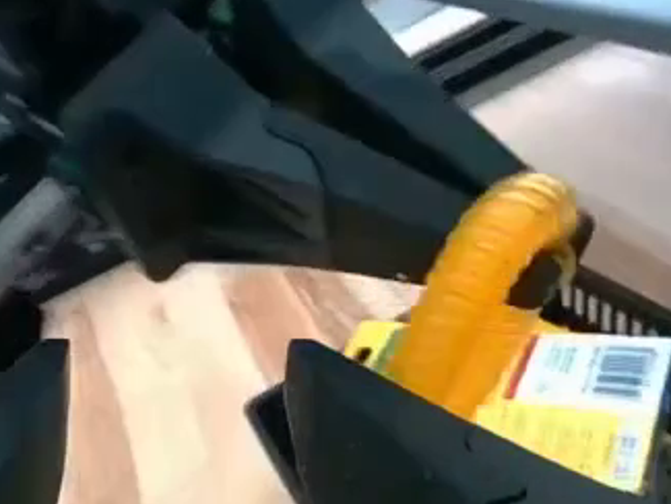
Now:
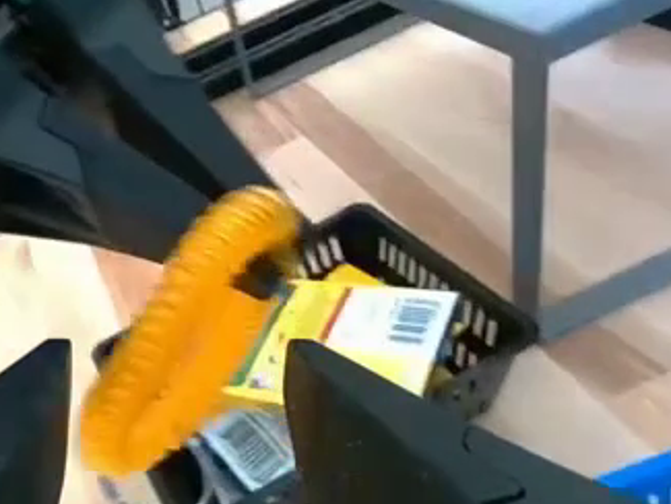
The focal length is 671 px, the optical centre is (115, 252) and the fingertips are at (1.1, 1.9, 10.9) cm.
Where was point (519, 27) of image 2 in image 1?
out of view
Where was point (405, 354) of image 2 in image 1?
[617, 408]
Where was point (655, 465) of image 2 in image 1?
out of view
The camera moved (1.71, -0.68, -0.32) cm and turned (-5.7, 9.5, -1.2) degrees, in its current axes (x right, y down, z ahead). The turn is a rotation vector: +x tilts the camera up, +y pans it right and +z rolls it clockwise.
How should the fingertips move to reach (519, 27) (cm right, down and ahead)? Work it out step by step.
Match in image 1: out of view, so can't triangulate
Depth ≈ 22.0 cm
Right of the camera ≈ 13.4 cm
Down from the camera ≈ -7.4 cm
Offset = (right, down, depth) − fingertips = (13.4, -7.4, 22.0) − (1.1, 1.9, 10.9) = (12.3, -9.3, 11.1) cm
Would the fingertips close on that exact spot? no
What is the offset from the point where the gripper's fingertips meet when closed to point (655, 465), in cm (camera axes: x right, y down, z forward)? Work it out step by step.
Match in image 1: out of view, so can't triangulate
Depth ≈ 19.8 cm
Right of the camera ≈ 16.1 cm
Down from the camera ≈ 6.4 cm
Offset = (right, down, depth) − fingertips = (16.1, 6.4, 19.8) − (1.1, 1.9, 10.9) = (15.0, 4.5, 8.9) cm
Would the fingertips close on that exact spot? no
